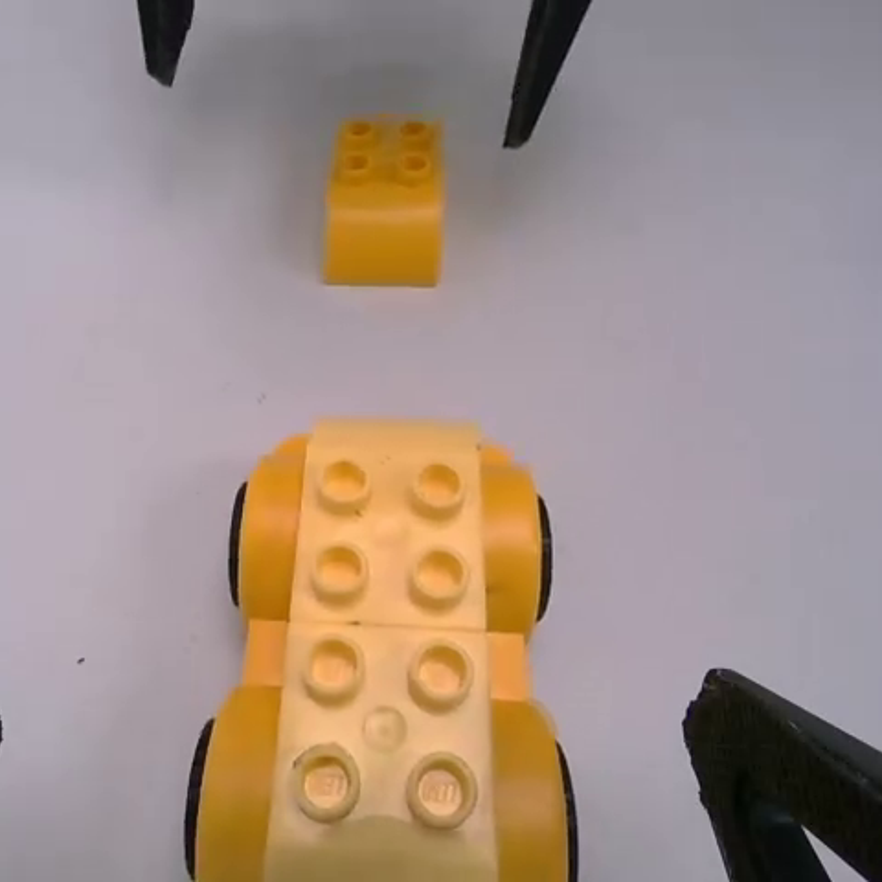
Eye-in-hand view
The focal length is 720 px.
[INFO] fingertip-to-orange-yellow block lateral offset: right: 1.2 centimetres
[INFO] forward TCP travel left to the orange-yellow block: 13.1 centimetres
